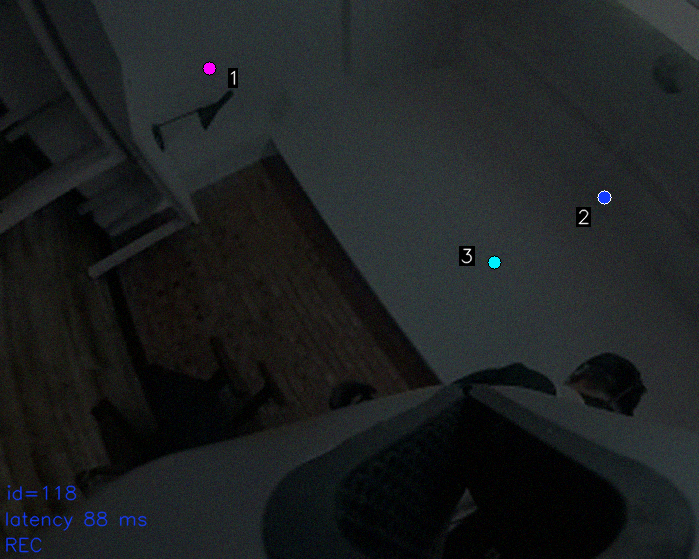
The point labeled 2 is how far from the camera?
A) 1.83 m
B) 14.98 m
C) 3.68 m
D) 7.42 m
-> A) 1.83 m
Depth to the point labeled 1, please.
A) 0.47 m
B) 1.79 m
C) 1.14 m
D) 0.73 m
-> B) 1.79 m
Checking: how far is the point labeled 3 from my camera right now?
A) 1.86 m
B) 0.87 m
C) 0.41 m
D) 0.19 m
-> A) 1.86 m
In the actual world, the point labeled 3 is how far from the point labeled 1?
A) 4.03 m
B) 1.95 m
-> B) 1.95 m
